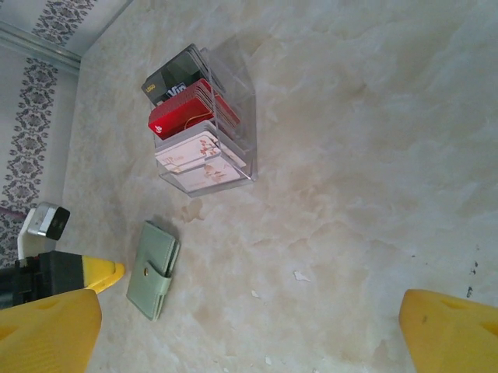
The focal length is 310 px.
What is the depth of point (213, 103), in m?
0.274
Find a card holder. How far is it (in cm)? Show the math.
Location: (158, 246)
Edge pixels: (141, 311), (162, 231)
Span in pixels = √((162 - 141)² + (311 - 231)²) = 83 px
Physical span ≈ 10.6 cm
Depth = focal length × physical span / span in pixels = 310 × 10.6 / 83 = 39.6 cm
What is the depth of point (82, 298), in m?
0.085
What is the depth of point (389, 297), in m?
0.199
